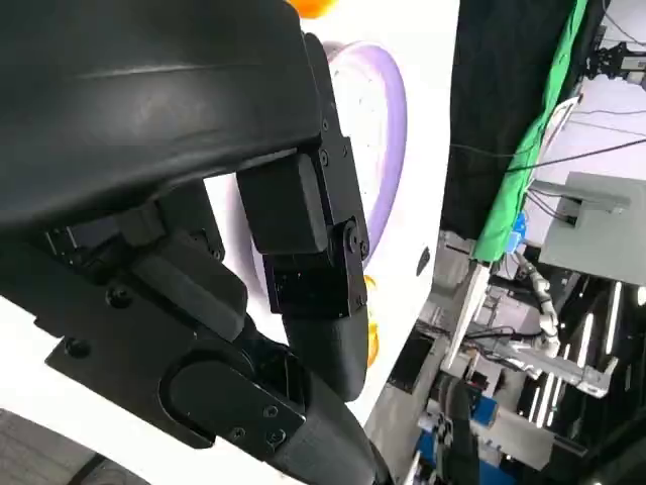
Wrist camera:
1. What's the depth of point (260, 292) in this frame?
roughly 28.5 centimetres
